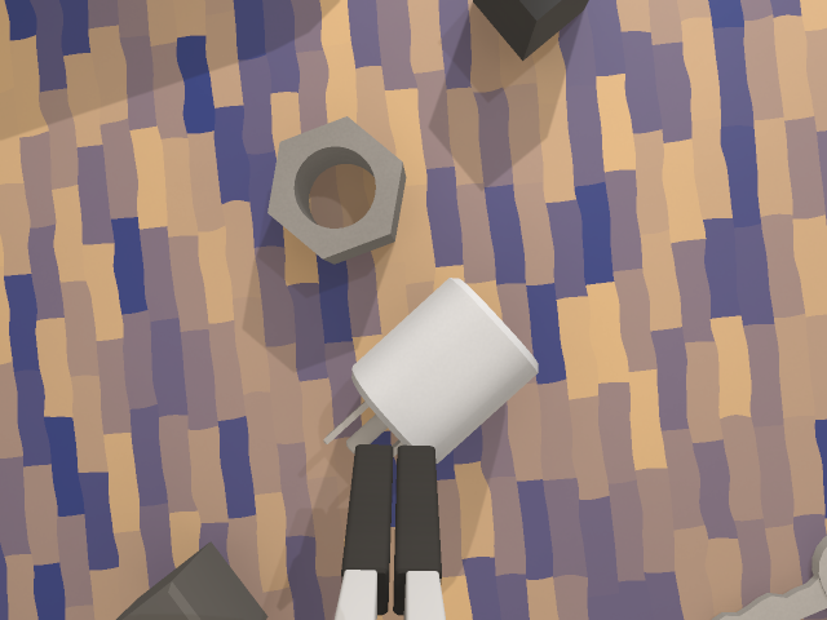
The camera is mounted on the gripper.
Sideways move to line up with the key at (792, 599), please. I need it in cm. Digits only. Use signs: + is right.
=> +10.7
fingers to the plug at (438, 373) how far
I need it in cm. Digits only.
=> 2.2
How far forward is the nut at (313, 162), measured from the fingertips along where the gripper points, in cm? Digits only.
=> 6.7
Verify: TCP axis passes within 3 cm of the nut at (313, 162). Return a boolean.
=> false
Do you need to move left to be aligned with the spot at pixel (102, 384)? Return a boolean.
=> true
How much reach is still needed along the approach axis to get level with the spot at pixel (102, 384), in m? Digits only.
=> 0.049
